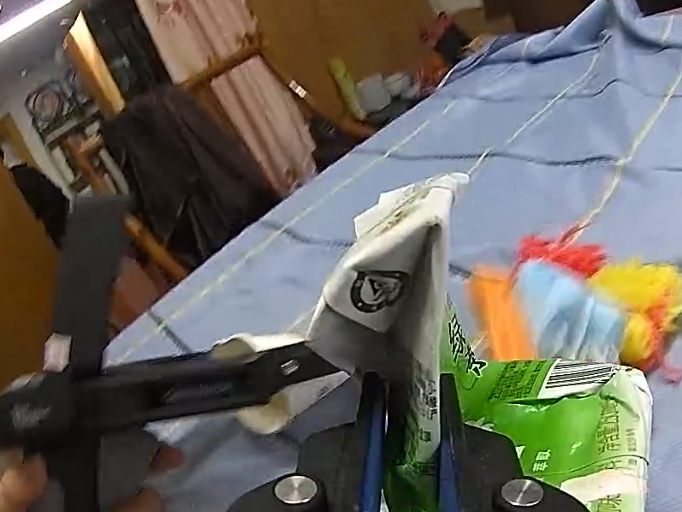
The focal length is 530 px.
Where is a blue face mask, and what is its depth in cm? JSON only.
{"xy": [576, 324], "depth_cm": 22.2}
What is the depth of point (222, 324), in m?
0.440
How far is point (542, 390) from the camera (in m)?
0.143
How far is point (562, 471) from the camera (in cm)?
12.4
